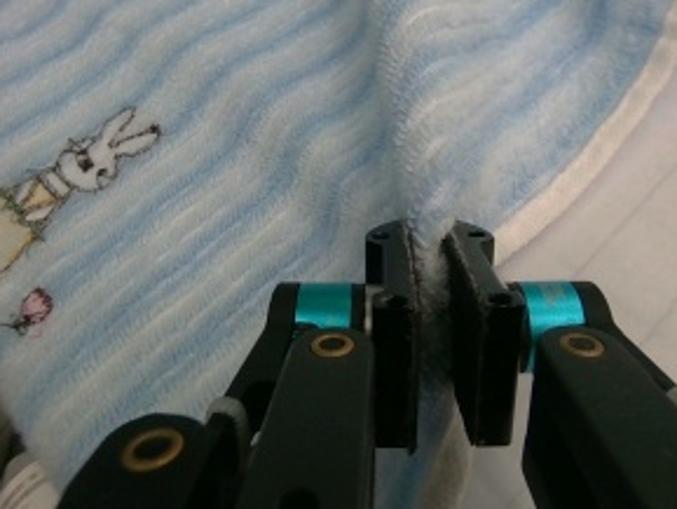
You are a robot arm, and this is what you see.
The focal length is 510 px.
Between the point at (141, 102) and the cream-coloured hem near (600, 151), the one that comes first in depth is the cream-coloured hem near (600, 151).
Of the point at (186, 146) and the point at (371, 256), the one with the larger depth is the point at (186, 146).
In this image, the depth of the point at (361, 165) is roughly 0.113 m.
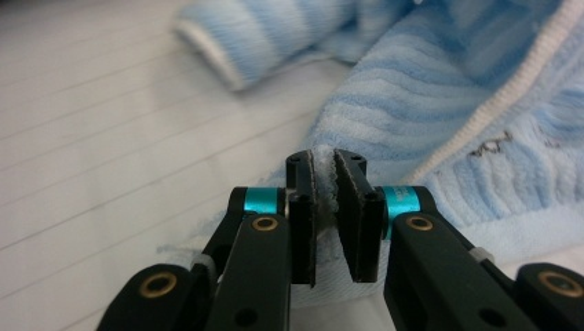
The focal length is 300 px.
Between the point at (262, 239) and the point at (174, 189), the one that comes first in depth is the point at (262, 239).
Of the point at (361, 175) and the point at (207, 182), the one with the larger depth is the point at (207, 182).
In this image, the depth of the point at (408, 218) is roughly 0.070 m.
